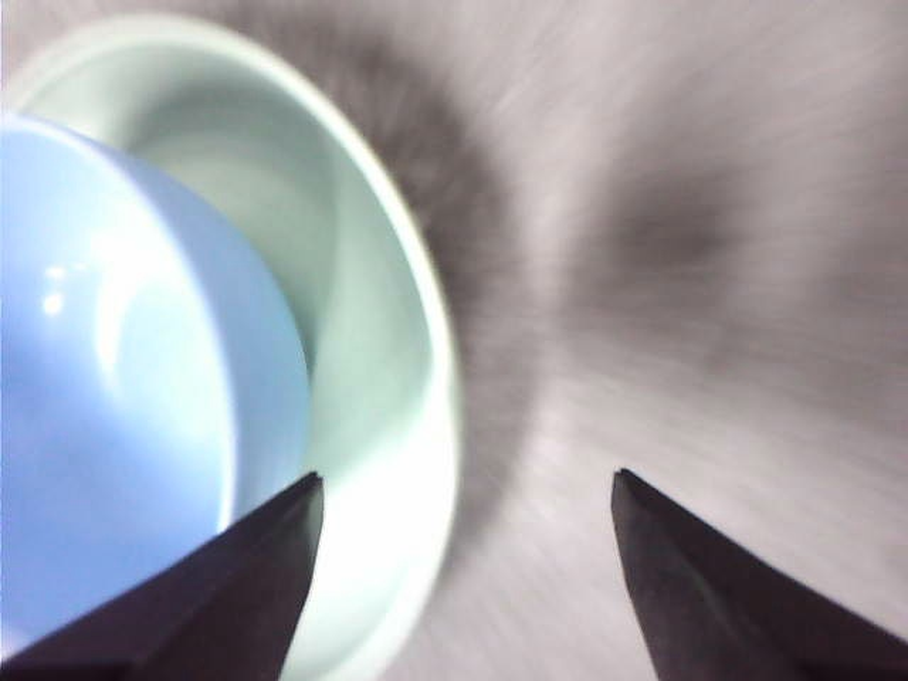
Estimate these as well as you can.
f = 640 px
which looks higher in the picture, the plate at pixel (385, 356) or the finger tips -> The plate at pixel (385, 356)
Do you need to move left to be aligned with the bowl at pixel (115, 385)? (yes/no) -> Yes
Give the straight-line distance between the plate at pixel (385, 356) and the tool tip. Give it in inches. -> 2.2 inches
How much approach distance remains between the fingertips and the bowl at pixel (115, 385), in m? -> 0.080 metres
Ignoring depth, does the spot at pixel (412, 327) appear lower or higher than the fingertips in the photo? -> Higher
